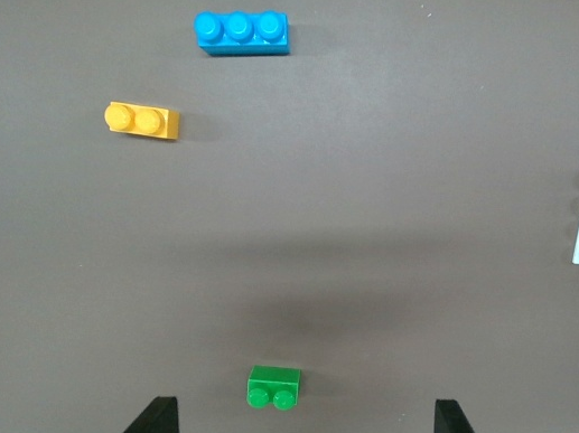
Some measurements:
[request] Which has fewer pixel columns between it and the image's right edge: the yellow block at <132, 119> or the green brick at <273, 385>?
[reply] the green brick
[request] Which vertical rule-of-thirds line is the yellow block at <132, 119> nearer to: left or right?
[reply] left
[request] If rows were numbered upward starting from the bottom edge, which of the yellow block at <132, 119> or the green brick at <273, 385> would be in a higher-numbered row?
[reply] the yellow block
